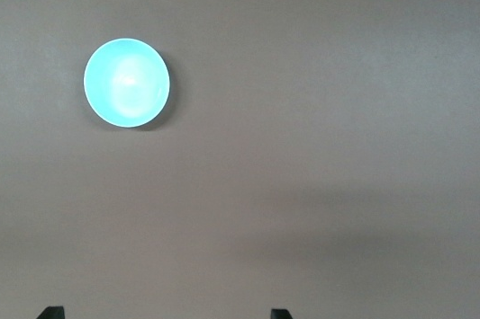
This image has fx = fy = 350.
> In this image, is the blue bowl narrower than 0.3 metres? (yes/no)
Yes
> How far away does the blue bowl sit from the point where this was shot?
0.52 metres
